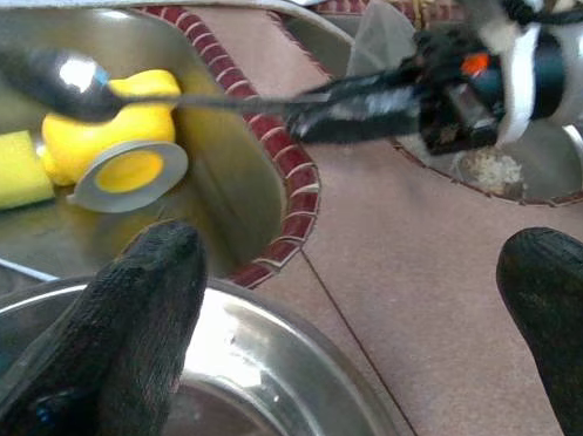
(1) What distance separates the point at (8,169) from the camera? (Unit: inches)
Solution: 15.4 inches
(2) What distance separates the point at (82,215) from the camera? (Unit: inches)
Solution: 16.0 inches
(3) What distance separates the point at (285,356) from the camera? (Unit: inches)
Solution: 6.3 inches
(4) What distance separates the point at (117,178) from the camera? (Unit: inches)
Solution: 15.4 inches
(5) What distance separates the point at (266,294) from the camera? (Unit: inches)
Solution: 7.7 inches
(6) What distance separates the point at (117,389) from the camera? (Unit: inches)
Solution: 2.5 inches
